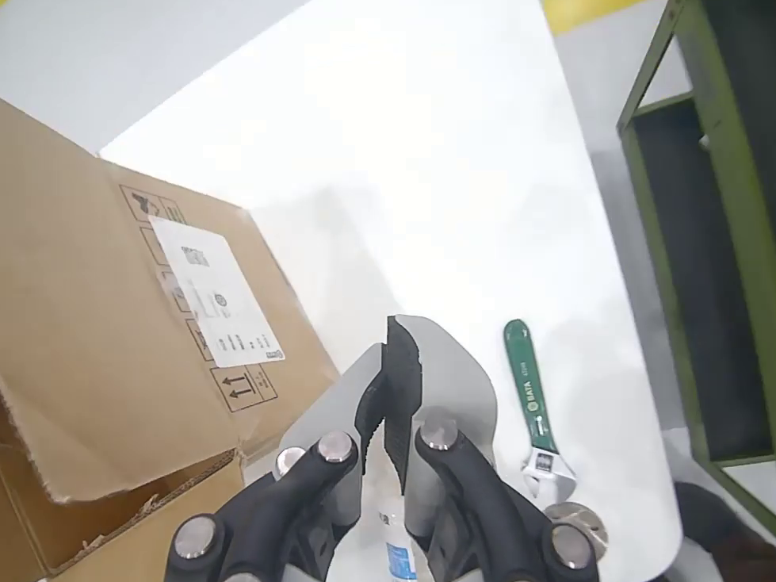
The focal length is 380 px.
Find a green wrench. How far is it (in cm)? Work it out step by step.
Pixel: (548, 475)
Edges: (503, 330), (557, 502)
Apparent size = sqrt((557 - 503)^2 + (502 - 330)^2) = 180 px
Physical size ≈ 15.4 cm
Distance = focal length * physical size / apparent size = 380 * 15.4 / 180 = 32.5 cm
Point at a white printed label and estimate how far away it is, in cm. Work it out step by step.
Pixel: (235, 327)
Edges: (182, 223), (252, 363)
Apparent size = sqrt((252 - 182)^2 + (363 - 223)^2) = 157 px
Physical size ≈ 12.4 cm
Distance = focal length * physical size / apparent size = 380 * 12.4 / 157 = 30.0 cm
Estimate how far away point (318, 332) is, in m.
0.39
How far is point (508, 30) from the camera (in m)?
0.30
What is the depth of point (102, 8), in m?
1.31
